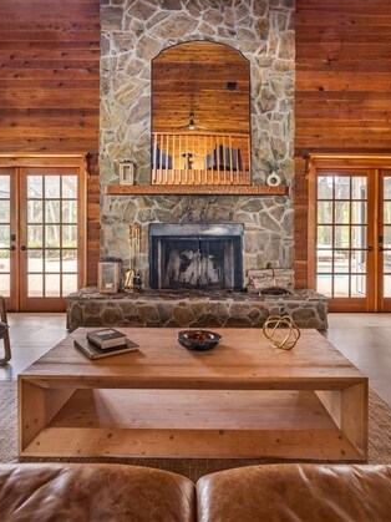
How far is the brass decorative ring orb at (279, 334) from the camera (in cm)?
231.4
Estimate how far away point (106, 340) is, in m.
2.125
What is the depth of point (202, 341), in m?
2.160
